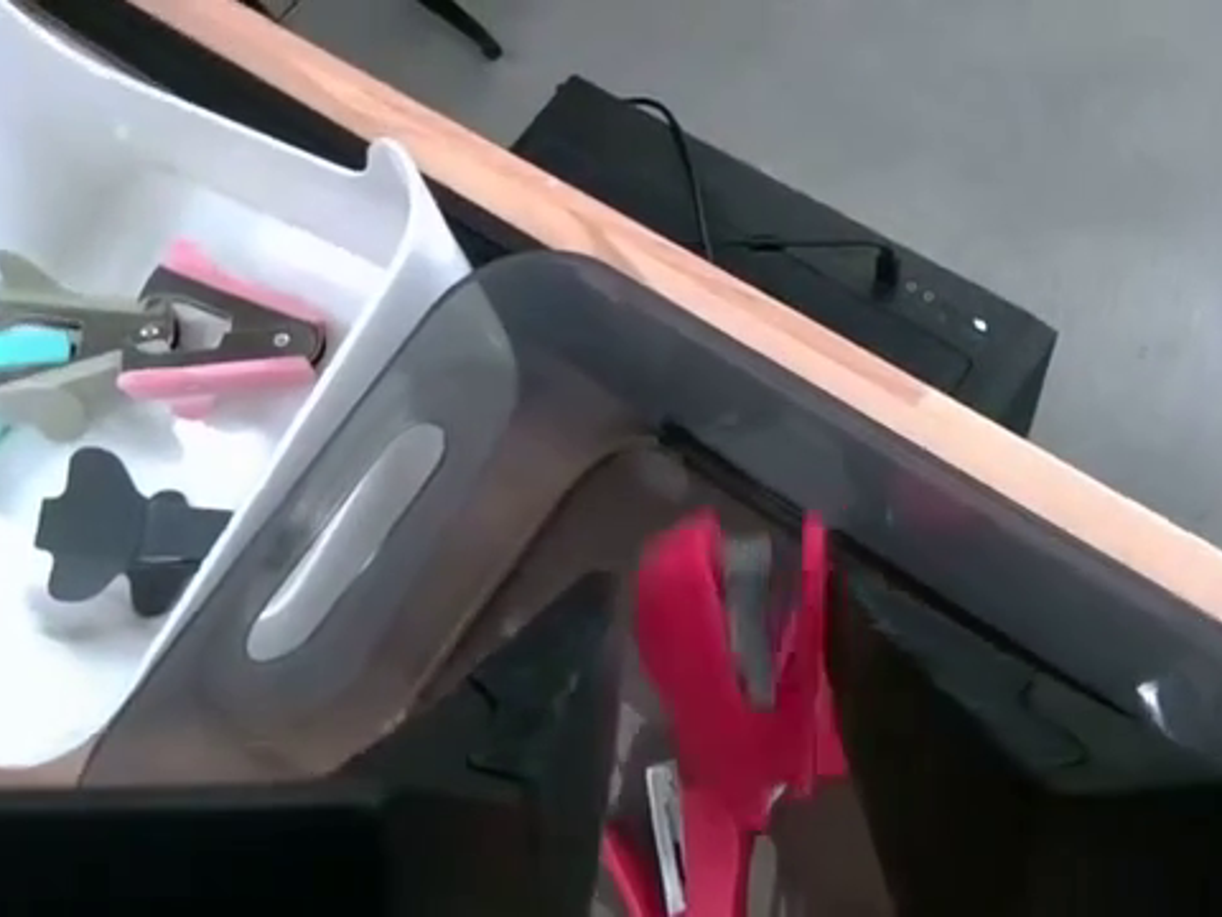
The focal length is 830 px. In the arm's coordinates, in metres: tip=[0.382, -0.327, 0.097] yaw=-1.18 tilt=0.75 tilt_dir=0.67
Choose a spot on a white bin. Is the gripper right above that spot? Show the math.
White bin: pixel (75, 169)
Going straight down, the gripper lands at: (796, 669)
Offset right in the image: about -0.220 m
Offset up in the image: about 0.157 m
Image right, in the arm's axes = (cos(yaw), sin(yaw)) = (cos(-1.18), sin(-1.18)) = (0.381, -0.925)
Image up, in the arm's axes = (-sin(yaw), cos(yaw)) = (0.925, 0.381)
Move = offset right * image right + offset up * image up = -0.220 * (0.381, -0.925) + 0.157 * (0.925, 0.381) = (0.061, 0.263) m
Goal = tip + move = (0.382, -0.327) + (0.061, 0.263) = (0.443, -0.064) m
Length of the move = sqrt(0.061^2 + 0.263^2) = 0.270 m
Lined up (within 0.02 m)? 0.270 >= 0.02, so no
